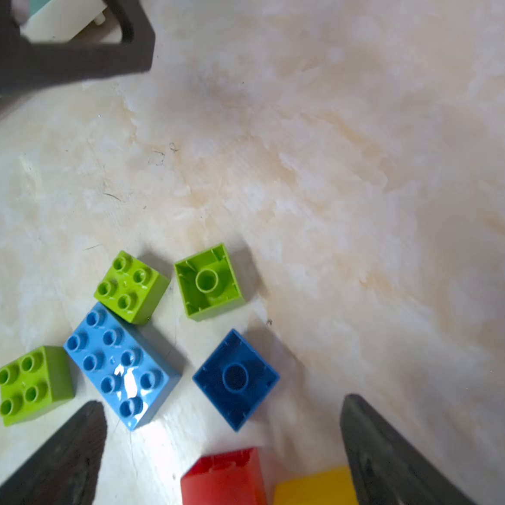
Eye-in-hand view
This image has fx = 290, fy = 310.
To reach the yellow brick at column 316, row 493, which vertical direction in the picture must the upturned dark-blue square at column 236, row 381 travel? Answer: down
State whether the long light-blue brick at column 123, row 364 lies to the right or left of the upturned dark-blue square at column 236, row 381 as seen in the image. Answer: left
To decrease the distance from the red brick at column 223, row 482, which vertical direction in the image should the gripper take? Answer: down
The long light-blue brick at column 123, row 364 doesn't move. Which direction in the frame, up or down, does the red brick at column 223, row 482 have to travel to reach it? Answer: up
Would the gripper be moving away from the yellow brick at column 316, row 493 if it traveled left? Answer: yes
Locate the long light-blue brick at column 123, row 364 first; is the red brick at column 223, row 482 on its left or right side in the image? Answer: right
